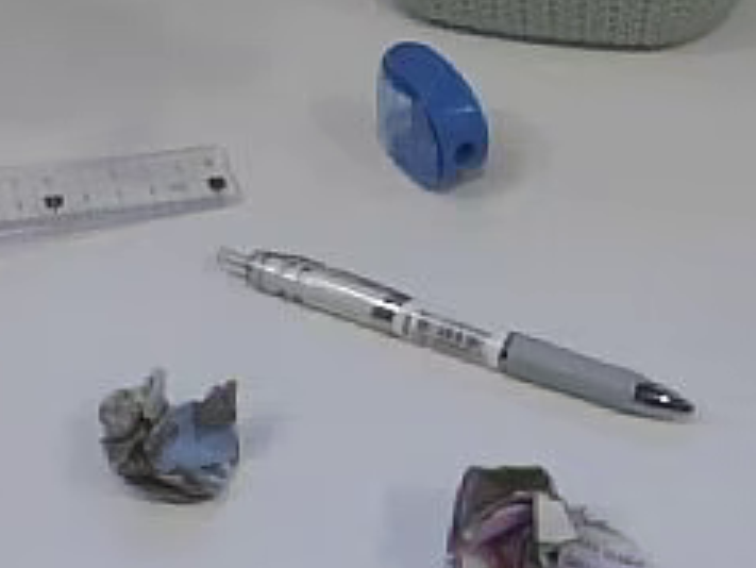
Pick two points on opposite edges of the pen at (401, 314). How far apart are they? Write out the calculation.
Physical size ~ 15.0 cm
Endpoints: (223, 253), (687, 414)
Size in the image = sqrt((687 - 223)**2 + (414 - 253)**2) = 491 px
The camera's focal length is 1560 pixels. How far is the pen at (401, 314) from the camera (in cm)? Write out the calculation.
Distance from the camera = focal length * physical size / size in the image = 1560 * 15.0 / 491 = 47.7 cm
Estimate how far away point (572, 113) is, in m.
0.519
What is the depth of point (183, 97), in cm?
52.5
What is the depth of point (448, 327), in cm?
44.7
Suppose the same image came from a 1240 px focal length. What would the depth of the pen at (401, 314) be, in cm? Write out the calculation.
Distance from the camera = focal length * physical size / size in the image = 1240 * 15.0 / 491 = 37.9 cm
